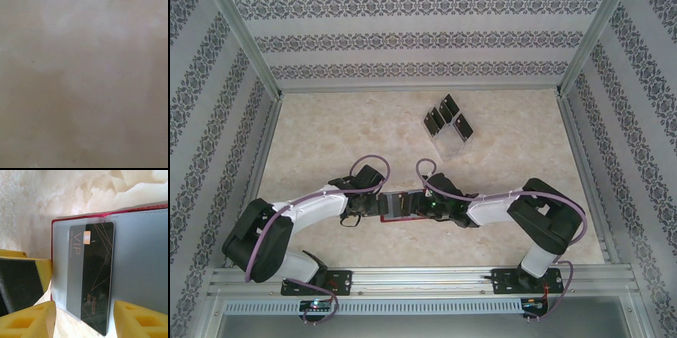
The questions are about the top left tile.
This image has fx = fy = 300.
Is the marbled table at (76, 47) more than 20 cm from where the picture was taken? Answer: No.
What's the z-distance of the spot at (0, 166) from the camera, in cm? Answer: 10.1 cm from the camera.
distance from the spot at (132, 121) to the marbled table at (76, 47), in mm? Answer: I'd say 29 mm.
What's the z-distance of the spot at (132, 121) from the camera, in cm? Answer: 9.4 cm.
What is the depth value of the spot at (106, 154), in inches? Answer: Approximately 3.8 in.
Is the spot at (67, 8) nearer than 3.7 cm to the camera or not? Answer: No.
